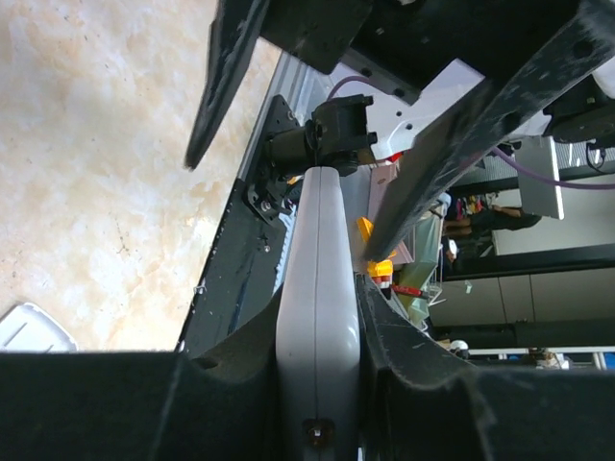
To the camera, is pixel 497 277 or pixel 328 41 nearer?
pixel 328 41

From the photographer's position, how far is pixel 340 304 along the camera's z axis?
0.296 feet

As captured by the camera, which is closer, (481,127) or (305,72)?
(481,127)

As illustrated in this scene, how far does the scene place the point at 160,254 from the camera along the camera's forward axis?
38.0 cm

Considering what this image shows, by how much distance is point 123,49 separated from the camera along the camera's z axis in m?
0.37

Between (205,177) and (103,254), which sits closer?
(103,254)

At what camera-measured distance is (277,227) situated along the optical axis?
1.838 feet

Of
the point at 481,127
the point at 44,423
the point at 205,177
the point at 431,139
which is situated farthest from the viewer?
the point at 205,177

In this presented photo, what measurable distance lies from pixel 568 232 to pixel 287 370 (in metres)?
4.75

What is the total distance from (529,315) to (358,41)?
15.187ft

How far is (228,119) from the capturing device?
501 mm

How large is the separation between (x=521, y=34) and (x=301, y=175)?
449mm

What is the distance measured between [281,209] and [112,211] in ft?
0.82

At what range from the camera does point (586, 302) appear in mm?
3926

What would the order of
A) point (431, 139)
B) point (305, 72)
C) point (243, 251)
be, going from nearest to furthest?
point (431, 139) < point (243, 251) < point (305, 72)

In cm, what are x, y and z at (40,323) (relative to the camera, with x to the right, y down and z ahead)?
(-17.4, 6.1, 27.8)

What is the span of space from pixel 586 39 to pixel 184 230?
35.7 cm

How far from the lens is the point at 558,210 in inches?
37.94

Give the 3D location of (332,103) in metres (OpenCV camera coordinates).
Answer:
(0.030, -0.151, 0.493)

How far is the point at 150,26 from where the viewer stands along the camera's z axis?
15.86 inches

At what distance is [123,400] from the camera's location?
4.0 cm

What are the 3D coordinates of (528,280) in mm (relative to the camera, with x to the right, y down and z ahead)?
(2186, 501, 3986)

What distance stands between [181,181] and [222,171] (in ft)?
0.23
